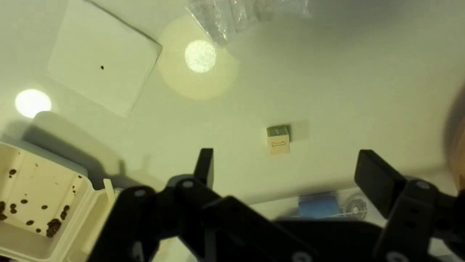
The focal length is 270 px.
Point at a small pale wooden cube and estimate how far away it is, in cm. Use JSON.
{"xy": [278, 133], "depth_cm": 38.1}
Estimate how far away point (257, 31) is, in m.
0.340
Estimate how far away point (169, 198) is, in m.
0.113
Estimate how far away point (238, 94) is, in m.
0.378
